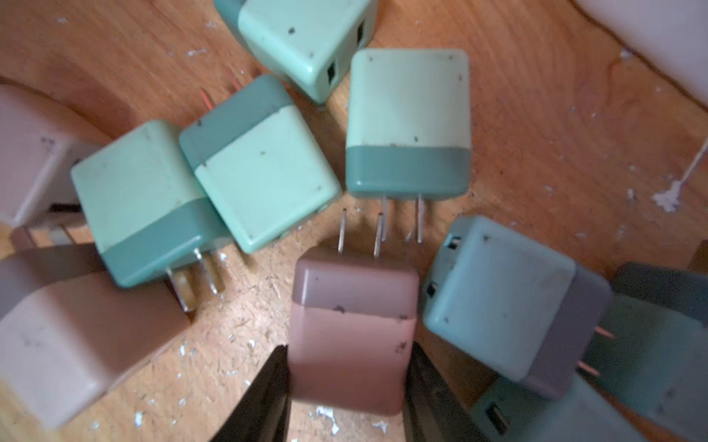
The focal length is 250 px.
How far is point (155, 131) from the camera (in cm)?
8.5
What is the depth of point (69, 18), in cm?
11.5
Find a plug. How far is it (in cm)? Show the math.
Location: (514, 304)
Edge pixels: (482, 362), (540, 243)
Apparent span = sqrt((540 - 482)^2 + (362 - 243)^2) = 132 px
Physical span ≈ 4.0 cm
Distance from the camera = focal length * physical span / apparent span = 250 * 4.0 / 132 = 7.6 cm
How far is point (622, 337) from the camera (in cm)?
8.6
